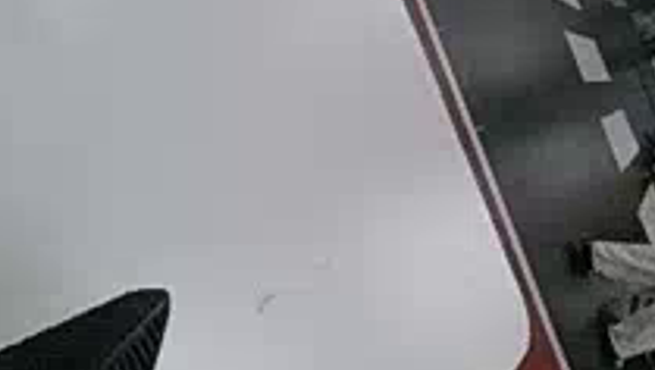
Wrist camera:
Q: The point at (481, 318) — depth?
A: Somewhere near 52.3 centimetres.
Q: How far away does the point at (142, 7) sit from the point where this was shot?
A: 34.8 centimetres, roughly.
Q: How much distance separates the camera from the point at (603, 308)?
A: Somewhere near 401.7 centimetres.
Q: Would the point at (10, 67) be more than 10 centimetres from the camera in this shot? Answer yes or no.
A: Yes.
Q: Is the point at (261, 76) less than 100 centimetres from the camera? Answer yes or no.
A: Yes.
